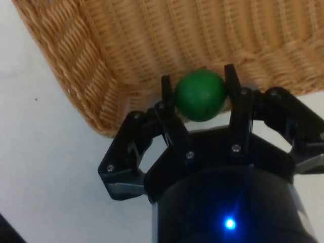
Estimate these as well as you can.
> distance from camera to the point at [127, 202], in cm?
46.0
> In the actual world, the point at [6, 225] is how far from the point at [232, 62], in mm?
441
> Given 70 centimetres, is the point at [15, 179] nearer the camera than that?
yes
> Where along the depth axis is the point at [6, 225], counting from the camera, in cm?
50.8
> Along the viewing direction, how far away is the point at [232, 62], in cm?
32.1
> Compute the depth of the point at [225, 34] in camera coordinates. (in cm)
30.9
